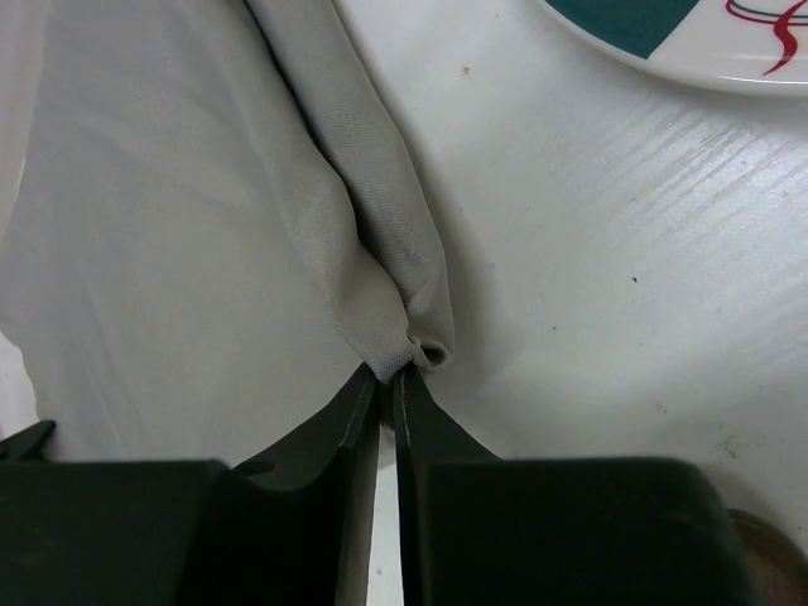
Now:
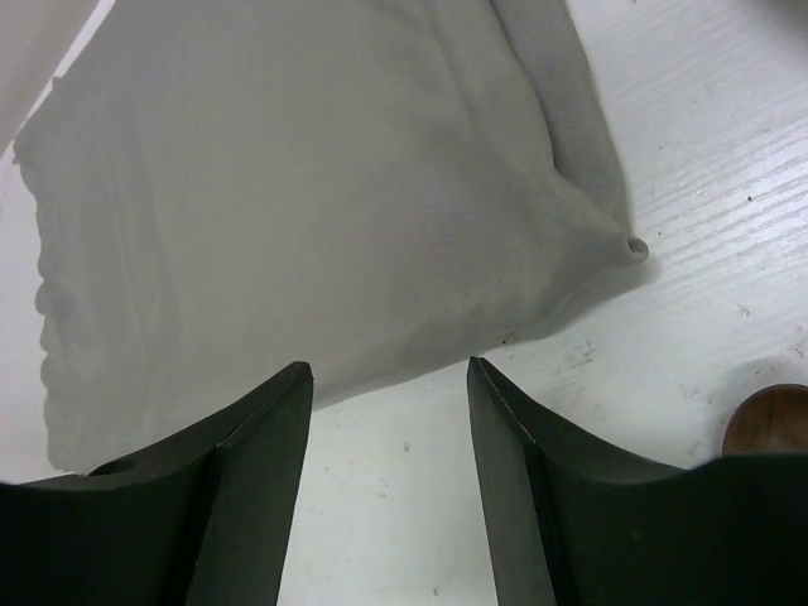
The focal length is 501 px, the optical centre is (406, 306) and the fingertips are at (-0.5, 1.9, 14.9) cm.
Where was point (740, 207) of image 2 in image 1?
[627, 290]
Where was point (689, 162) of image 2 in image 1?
[564, 243]
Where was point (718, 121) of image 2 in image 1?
[582, 194]
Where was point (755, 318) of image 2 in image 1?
[673, 415]
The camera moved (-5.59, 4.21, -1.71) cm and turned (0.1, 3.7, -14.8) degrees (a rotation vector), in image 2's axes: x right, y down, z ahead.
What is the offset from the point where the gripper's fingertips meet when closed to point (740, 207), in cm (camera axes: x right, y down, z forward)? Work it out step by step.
Match in image 1: (627, 290)
Lens distortion: small
Corrected for the turn = (627, 290) rotated by (-0.1, -3.7, 14.8) degrees = (586, 343)
Shift in x = 586 - 740 = -154 px
Pixels from centre = 586 - 406 = 180 px
Depth = (focal length × move right - pixels from centre × move ahead) / shift = (501 × (-5.59) - 180 × (-1.71)) / (-154) = (-2800.59 - (-307.8)) / (-154) = -2492.79 / (-154) = 16.2 cm
Right of the camera ≈ 11.0 cm
Down from the camera ≈ -3.3 cm
Offset = (right, down, depth) - fingertips = (11.0, -3.3, 16.2) - (-0.5, 1.9, 14.9) = (11.5, -5.2, 1.3) cm
Would the fingertips close on that exact spot? no
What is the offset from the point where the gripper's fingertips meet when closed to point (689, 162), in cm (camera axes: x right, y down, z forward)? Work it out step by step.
Match in image 1: (564, 243)
Lens distortion: small
Corrected for the turn = (564, 243) rotated by (-0.1, -3.7, 14.8) degrees = (540, 283)
Shift in x = 540 - 689 = -149 px
Pixels from centre = 540 - 406 = 134 px
Depth = (focal length × move right - pixels from centre × move ahead) / shift = (501 × (-5.59) - 134 × (-1.71)) / (-149) = (-2800.59 - (-229.14)) / (-149) = -2571.45 / (-149) = 17.3 cm
Right of the camera ≈ 10.0 cm
Down from the camera ≈ -5.0 cm
Offset = (right, down, depth) - fingertips = (10.0, -5.0, 17.3) - (-0.5, 1.9, 14.9) = (10.5, -6.9, 2.4) cm
Would the fingertips close on that exact spot? no
